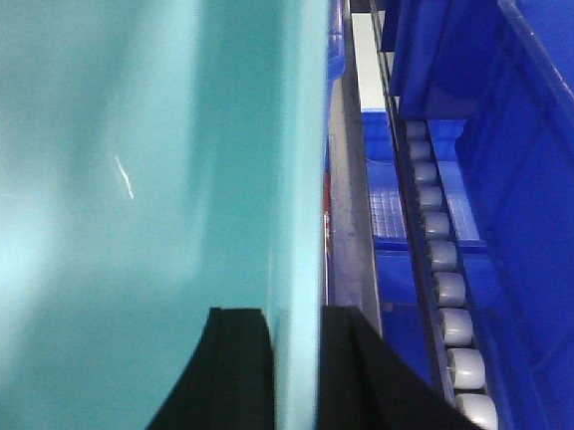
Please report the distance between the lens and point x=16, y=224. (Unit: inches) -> 8.6 inches
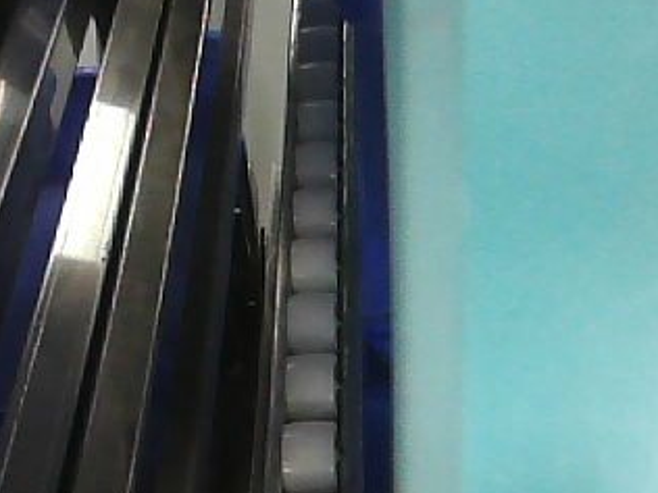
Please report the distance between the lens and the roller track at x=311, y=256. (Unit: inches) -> 20.7 inches
